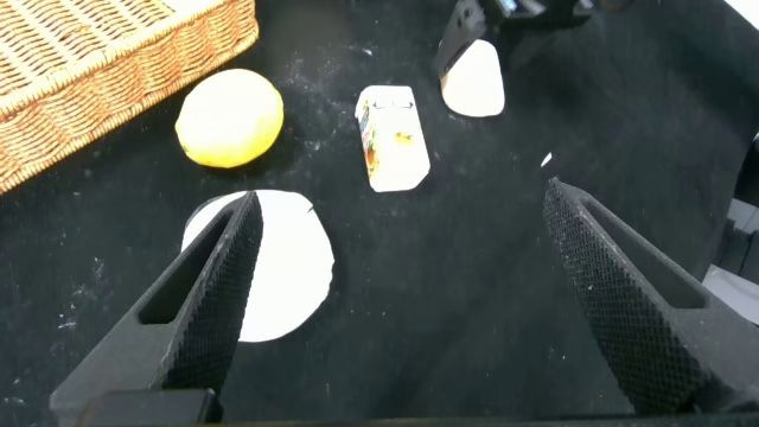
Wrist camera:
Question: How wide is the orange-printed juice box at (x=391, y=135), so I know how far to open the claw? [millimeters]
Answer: I'd put it at 51mm.

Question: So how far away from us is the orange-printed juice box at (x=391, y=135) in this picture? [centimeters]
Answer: The depth is 30.5cm.

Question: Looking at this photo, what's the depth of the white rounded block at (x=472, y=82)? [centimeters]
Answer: Approximately 38.2cm.

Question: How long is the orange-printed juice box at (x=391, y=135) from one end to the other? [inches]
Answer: I'd put the orange-printed juice box at (x=391, y=135) at 3.5in.

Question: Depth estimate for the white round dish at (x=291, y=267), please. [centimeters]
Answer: Looks like 26.4cm.

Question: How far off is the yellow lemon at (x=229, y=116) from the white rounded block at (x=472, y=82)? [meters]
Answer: Best guess: 0.239m.

